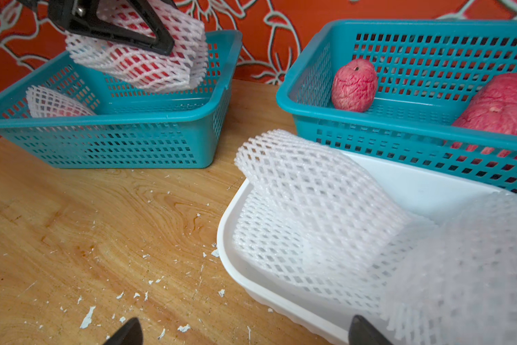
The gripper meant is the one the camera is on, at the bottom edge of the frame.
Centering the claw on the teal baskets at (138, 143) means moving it 15 centimetres left and 1 centimetre up.
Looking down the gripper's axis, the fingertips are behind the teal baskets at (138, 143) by 24 centimetres.
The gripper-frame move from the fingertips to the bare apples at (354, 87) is 16 centimetres right, 7 centimetres up and 32 centimetres forward.
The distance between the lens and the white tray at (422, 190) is 22 centimetres.
